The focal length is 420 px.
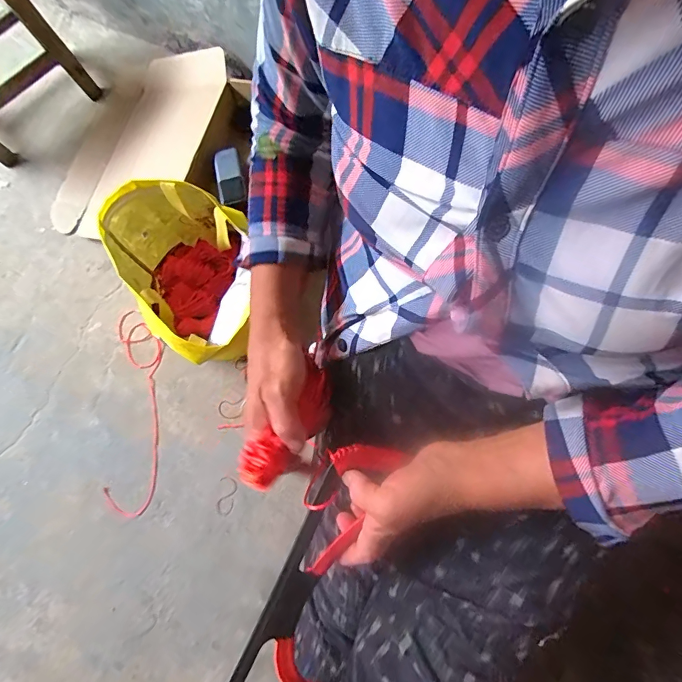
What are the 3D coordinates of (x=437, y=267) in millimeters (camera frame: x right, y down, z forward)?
(66, -50, 288)

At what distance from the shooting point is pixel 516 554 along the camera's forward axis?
0.362 metres

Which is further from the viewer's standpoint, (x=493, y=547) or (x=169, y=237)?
(x=169, y=237)

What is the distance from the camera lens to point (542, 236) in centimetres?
23.9

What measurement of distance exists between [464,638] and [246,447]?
25.7cm

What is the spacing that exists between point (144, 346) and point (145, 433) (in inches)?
6.46

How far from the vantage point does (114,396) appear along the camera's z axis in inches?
31.65

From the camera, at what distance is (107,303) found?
84.8cm

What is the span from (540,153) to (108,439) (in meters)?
0.830

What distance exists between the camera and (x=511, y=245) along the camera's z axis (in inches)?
9.88

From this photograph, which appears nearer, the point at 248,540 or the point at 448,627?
the point at 448,627

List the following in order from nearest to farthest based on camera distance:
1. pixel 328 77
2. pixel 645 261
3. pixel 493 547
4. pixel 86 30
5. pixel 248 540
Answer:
1. pixel 645 261
2. pixel 328 77
3. pixel 493 547
4. pixel 248 540
5. pixel 86 30

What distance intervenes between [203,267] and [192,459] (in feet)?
1.138

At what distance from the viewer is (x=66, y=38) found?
1028mm

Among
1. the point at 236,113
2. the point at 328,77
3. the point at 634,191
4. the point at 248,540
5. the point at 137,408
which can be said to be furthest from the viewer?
the point at 236,113

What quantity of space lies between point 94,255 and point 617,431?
3.159 feet

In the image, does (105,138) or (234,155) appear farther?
(105,138)

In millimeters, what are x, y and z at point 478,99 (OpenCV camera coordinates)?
(71, -124, 215)

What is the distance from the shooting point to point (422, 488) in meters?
0.333

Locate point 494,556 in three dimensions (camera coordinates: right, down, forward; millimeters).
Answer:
(135, 190, 372)

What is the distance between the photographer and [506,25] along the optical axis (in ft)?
0.604

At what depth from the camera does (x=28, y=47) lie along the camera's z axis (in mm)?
1034

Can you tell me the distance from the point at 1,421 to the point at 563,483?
94.0 cm
